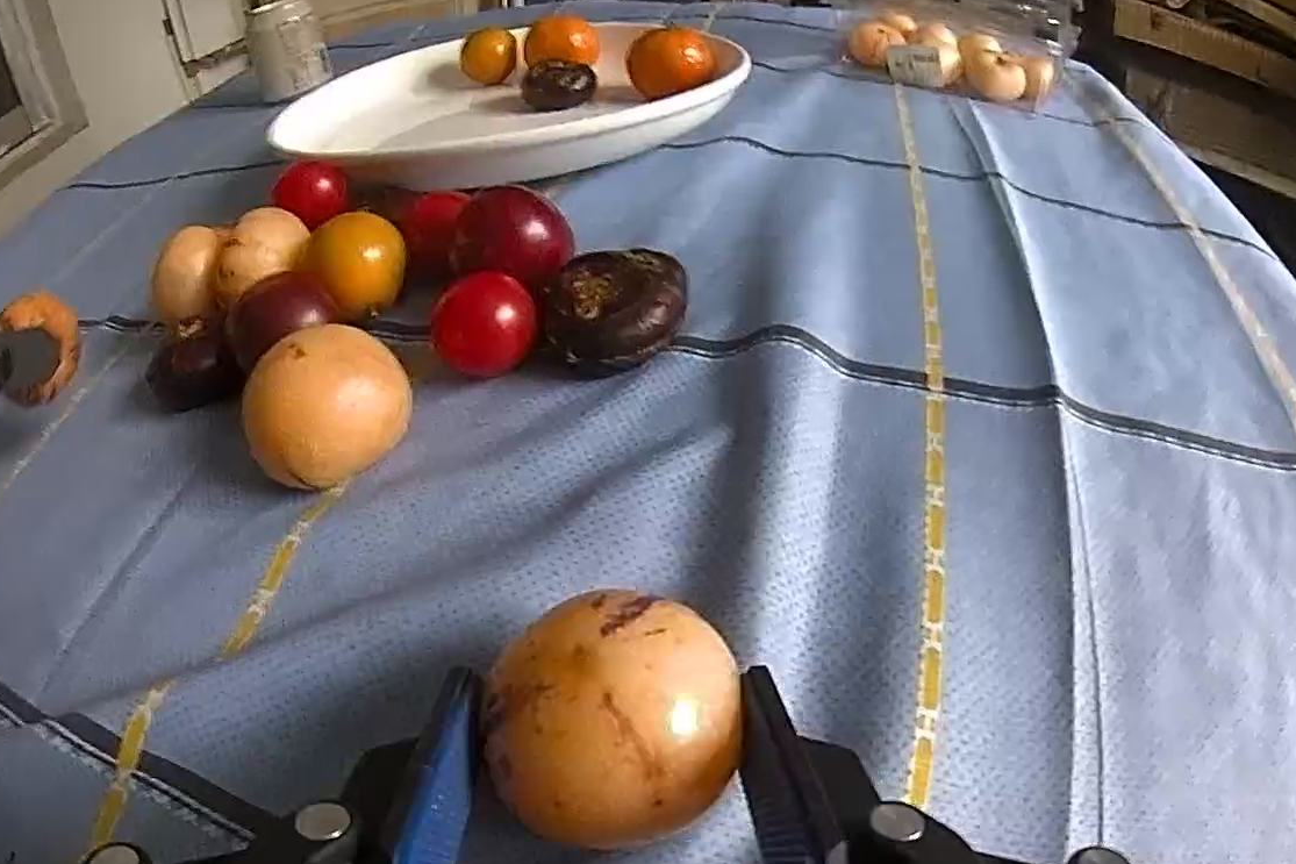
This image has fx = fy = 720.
[request] How wide must the gripper open to fit around the red tomato at pixel (485, 323) in cm? Roughly is fine.
[reply] About 3 cm, judging by the image.
[request] Edge to edge, how wide is the orange-yellow fruit at pixel (614, 701) in cm? Roughly is fine.
[reply] Around 4 cm, I'd say.
[request] Grasp planning: width of the dark wrinkled fruit at pixel (607, 308) in cm? Roughly is fine.
[reply] 4 cm, roughly.
[request] What distance separates the dark wrinkled fruit at pixel (607, 308) from the camera in cm? Roughly is fine.
[reply] Approximately 19 cm.
